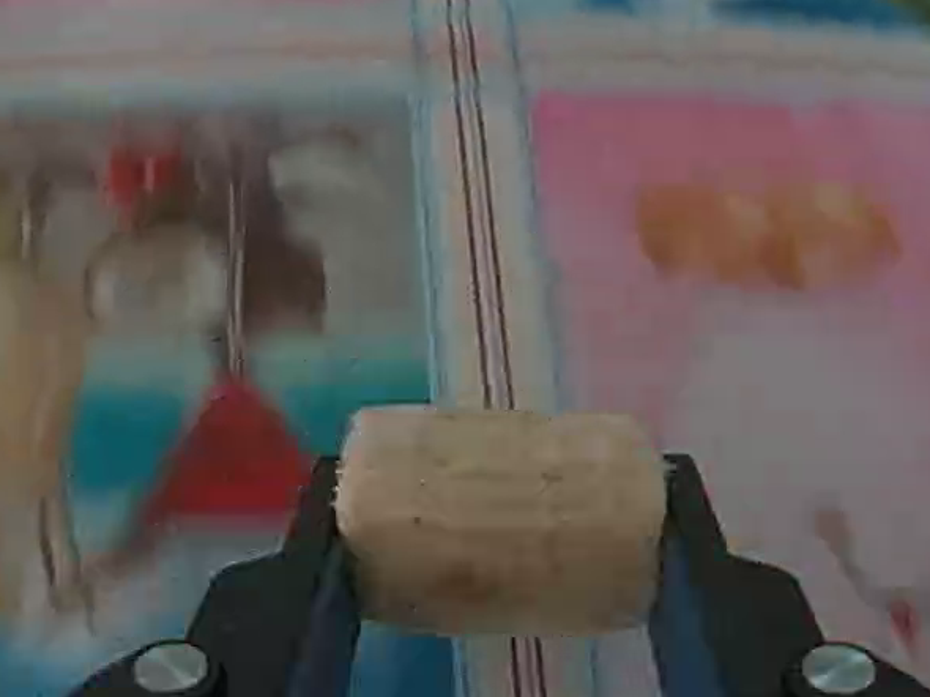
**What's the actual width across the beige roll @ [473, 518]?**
3.4 cm

